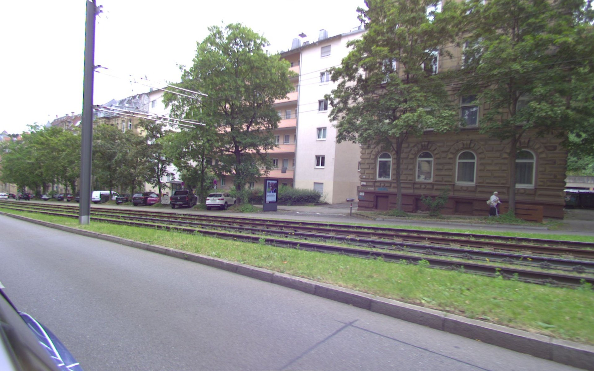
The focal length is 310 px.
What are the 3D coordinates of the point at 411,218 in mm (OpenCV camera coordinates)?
(6948, 1930, 18073)

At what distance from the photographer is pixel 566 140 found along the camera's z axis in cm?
1458

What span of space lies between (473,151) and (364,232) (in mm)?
13303

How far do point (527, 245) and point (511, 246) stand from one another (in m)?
0.95

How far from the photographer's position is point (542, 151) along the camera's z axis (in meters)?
17.6

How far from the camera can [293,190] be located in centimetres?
3103

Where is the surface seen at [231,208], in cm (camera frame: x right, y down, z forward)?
(-511, 200, 2594)

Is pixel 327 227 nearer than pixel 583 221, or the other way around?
pixel 327 227

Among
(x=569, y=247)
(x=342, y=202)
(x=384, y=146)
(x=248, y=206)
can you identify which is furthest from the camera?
(x=342, y=202)

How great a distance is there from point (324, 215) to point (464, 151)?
33.3 ft

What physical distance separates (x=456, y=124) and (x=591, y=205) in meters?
16.8

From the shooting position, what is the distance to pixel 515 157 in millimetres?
18637

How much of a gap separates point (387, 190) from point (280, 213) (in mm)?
8492

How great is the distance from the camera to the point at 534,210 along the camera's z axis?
1529 cm

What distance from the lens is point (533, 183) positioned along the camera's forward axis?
1809 cm

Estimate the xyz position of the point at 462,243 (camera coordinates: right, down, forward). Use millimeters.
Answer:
(4519, 1528, 8224)

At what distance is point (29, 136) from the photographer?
6238 centimetres

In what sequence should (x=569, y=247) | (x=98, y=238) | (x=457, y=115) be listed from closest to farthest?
(x=569, y=247)
(x=98, y=238)
(x=457, y=115)

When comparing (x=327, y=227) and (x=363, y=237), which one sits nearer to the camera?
(x=363, y=237)

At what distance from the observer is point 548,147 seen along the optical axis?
57.2ft

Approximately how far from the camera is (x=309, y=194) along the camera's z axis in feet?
96.4

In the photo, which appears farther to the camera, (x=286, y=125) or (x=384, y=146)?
(x=286, y=125)

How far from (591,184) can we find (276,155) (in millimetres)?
33418
